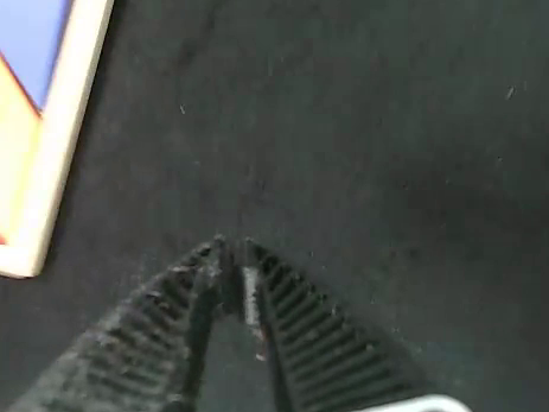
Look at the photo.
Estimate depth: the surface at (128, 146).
around 8.3 inches
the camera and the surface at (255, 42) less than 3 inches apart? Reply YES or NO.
NO
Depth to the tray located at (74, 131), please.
around 8.0 inches
